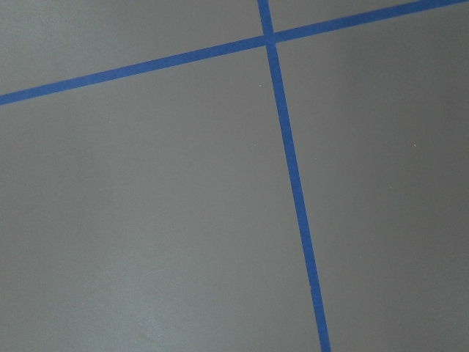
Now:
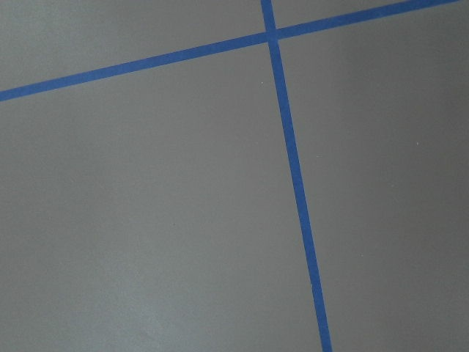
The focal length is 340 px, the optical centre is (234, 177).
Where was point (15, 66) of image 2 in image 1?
[15, 70]
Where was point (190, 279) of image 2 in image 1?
[190, 281]
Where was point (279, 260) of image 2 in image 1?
[278, 262]
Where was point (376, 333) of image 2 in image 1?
[375, 334]
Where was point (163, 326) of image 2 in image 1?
[163, 328]
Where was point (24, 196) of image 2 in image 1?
[24, 200]
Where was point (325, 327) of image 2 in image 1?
[324, 329]
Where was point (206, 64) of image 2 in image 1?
[204, 68]
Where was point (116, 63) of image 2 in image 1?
[114, 67]
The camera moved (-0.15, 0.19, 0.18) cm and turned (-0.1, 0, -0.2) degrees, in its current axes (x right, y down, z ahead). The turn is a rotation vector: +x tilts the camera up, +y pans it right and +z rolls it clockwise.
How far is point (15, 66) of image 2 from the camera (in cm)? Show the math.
Match in image 1: (15, 70)
Lens distortion: small
With the camera's turn undone = (15, 70) rotated by (0.1, 0, 0.2) degrees = (15, 69)
Shift in y = 69 - 66 = 3 px, too small to triangulate
Depth by eye ≈ 35.9 cm
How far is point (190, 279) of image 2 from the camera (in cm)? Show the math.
Match in image 1: (190, 281)
Lens distortion: small
With the camera's turn undone = (190, 281) rotated by (0.1, 0, 0.2) degrees = (190, 280)
Shift in y = 280 - 279 = 1 px, too small to triangulate
Depth by eye ≈ 37.1 cm
